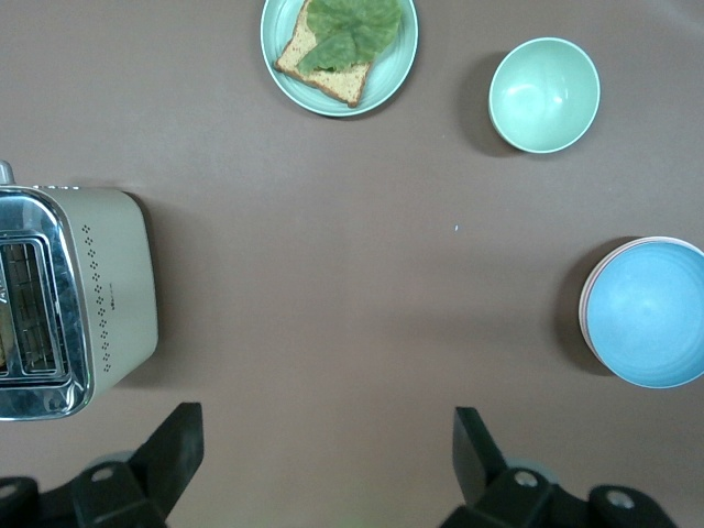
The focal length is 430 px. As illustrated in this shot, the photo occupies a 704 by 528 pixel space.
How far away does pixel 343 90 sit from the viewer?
0.547 meters

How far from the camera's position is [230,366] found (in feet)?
2.061

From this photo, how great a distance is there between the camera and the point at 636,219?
23.20 inches

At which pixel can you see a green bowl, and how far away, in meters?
(543, 94), 0.555 meters

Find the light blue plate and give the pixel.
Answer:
[651,312]

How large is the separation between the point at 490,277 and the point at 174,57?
1.717 feet

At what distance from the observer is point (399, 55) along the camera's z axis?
54.9 centimetres

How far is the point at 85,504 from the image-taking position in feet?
0.307

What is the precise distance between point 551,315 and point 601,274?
86 millimetres

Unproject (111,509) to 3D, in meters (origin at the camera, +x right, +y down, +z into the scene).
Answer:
(-0.050, 0.049, 0.087)

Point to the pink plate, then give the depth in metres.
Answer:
(585, 312), 0.571 metres

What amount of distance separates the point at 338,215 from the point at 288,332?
0.605 ft

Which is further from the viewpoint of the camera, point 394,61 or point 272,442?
point 272,442

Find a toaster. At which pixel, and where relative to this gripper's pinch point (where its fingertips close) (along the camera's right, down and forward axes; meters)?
(77,297), offset (-0.277, -0.032, 0.273)

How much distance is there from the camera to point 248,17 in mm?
553

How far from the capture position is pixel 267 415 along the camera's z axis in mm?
640

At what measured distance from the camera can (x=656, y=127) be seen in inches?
22.46

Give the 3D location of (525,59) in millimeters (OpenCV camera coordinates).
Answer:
(214, -264, 534)

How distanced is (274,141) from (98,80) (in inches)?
9.77

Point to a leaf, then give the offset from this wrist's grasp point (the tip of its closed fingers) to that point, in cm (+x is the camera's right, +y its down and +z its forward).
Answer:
(339, 53), offset (-1.0, -33.2, 36.8)

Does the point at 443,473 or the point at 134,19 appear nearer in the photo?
the point at 134,19

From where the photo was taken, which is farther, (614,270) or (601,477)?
(601,477)
